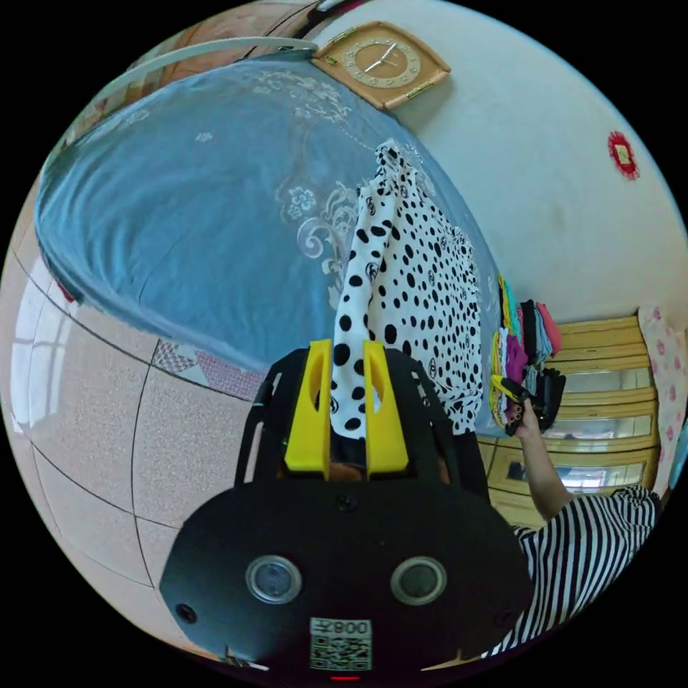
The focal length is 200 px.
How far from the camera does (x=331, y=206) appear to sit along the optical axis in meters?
0.265

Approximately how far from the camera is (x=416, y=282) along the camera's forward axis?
0.394 meters

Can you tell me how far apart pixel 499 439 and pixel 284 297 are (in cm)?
209.9

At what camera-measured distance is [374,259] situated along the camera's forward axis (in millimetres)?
287

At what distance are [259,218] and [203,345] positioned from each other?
161mm

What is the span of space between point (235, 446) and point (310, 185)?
0.848 meters

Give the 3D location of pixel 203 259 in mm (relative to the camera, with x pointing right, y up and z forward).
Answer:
(-145, 90, 159)

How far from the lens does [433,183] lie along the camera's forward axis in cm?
55.8

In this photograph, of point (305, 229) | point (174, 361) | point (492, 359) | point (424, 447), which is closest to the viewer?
point (424, 447)

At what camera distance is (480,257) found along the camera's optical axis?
819 millimetres

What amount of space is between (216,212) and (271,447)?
241mm

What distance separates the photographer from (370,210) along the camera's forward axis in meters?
0.308

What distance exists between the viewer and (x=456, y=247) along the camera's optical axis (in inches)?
22.72

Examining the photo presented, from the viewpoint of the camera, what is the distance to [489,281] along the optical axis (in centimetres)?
89.1

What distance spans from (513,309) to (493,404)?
2.359 feet

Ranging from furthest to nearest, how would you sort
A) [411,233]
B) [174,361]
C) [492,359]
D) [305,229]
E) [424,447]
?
[492,359] → [174,361] → [411,233] → [305,229] → [424,447]

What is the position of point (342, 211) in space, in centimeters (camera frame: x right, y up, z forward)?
(-0.8, 22.5, 28.1)

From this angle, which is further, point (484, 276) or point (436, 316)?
point (484, 276)

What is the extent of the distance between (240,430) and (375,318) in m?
0.705

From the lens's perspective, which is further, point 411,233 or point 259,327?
point 411,233

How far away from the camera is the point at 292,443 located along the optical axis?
0.067 m

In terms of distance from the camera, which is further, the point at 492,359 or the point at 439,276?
the point at 492,359

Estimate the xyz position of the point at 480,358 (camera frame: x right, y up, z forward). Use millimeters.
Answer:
(467, -32, 616)
